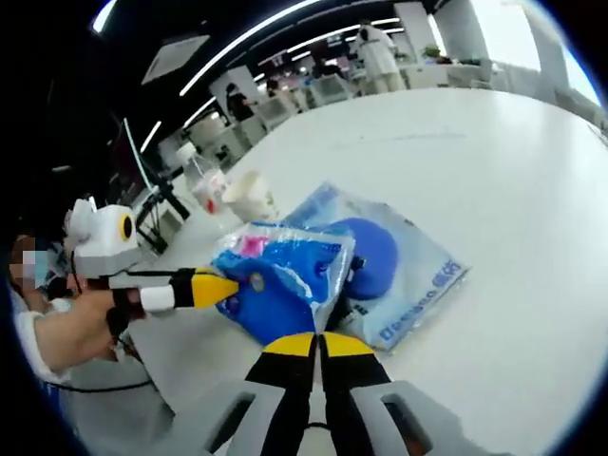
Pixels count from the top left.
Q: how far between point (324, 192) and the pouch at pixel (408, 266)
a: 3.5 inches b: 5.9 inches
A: b: 5.9 inches
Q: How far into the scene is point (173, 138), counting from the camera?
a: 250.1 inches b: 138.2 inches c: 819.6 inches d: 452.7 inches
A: b: 138.2 inches
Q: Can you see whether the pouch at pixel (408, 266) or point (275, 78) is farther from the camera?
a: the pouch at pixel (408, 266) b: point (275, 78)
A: b: point (275, 78)
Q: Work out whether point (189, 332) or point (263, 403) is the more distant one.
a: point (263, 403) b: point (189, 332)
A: b: point (189, 332)
